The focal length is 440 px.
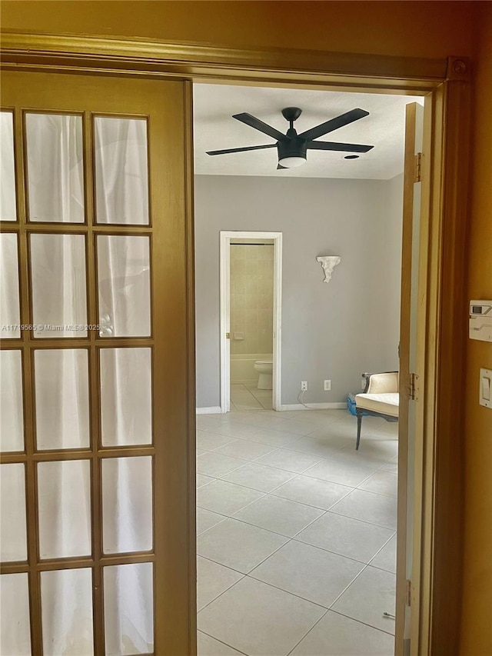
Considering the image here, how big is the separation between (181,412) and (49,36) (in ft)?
3.94

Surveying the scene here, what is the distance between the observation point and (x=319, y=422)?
4949 mm

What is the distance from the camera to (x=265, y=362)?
6645 millimetres

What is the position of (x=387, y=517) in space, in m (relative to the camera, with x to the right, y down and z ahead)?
(0.92, 1.24, 2.88)

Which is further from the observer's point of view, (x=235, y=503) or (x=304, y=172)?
(x=304, y=172)

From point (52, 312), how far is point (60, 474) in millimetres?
530

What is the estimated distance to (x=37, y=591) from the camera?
1.45 metres

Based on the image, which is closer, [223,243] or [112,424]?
[112,424]

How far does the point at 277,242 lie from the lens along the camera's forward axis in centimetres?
527

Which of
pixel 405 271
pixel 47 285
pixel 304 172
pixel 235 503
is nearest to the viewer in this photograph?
pixel 47 285

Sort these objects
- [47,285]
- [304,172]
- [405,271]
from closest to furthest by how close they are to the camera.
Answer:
[47,285]
[405,271]
[304,172]

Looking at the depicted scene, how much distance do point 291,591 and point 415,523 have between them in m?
0.87

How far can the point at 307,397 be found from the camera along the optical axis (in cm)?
548

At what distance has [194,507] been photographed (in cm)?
152

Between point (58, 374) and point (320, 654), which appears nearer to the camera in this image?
point (58, 374)

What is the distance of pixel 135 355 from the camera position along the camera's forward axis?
146 cm

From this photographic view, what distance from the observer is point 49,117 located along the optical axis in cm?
137

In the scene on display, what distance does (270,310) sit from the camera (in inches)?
300

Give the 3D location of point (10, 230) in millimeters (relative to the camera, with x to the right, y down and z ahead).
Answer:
(-730, -302, 1368)

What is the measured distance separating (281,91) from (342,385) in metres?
3.60

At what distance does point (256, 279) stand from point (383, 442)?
12.8 feet

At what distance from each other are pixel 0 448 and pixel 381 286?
15.9ft

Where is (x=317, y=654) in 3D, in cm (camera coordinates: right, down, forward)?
(29, 132, 179)
